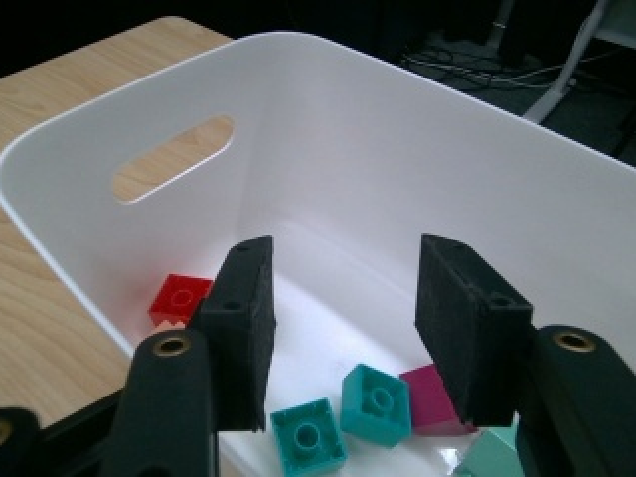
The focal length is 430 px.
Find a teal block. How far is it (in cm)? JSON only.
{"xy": [374, 392], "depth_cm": 23.3}
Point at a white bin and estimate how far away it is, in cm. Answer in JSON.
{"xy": [368, 159], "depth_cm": 26.5}
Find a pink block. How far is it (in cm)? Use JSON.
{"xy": [436, 422], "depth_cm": 22.5}
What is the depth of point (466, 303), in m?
0.072
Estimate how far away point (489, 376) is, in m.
0.071
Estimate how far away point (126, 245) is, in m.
0.241
